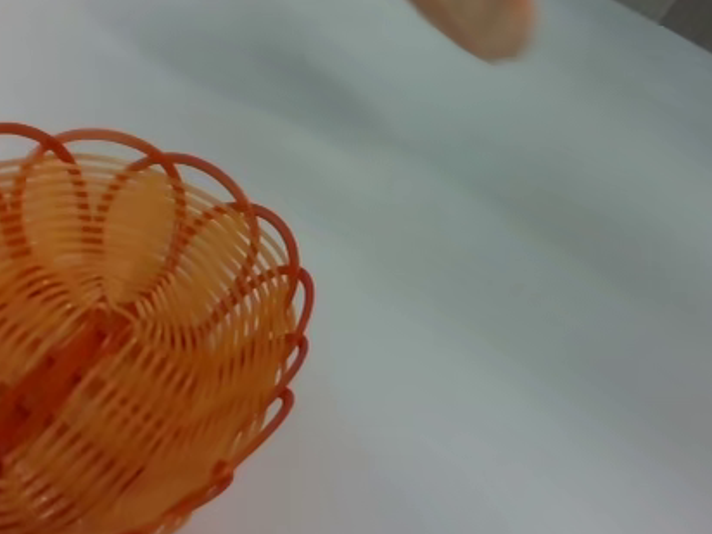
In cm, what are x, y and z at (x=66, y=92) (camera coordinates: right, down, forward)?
(-12.2, -7.4, 43.7)

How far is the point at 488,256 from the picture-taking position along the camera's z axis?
47.1 cm

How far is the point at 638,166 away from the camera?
60.3 cm

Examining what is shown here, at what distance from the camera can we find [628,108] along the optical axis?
662 mm

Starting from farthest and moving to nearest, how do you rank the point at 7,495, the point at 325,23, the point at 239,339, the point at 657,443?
the point at 325,23, the point at 657,443, the point at 239,339, the point at 7,495

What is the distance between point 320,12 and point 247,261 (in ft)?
0.91

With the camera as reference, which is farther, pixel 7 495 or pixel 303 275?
pixel 303 275

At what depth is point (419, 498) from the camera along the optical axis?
1.135 feet

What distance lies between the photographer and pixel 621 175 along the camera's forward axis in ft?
1.92

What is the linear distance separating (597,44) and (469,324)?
14.48 inches

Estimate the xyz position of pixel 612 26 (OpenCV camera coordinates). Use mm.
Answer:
(183, -172, 764)

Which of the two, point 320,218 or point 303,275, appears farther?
point 320,218

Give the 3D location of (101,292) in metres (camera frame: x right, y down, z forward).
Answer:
(-0.083, 0.009, 0.340)

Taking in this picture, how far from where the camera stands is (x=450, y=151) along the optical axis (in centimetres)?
53.0

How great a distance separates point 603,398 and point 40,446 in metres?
0.23

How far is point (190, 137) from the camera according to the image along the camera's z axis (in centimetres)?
44.9

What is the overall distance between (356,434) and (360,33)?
30.3 centimetres

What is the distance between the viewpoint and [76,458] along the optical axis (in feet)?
0.96

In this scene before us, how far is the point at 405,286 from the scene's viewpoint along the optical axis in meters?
0.43

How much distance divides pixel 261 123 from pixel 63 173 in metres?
0.16

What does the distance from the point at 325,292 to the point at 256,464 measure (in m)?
0.09

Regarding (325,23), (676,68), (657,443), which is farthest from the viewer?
(676,68)
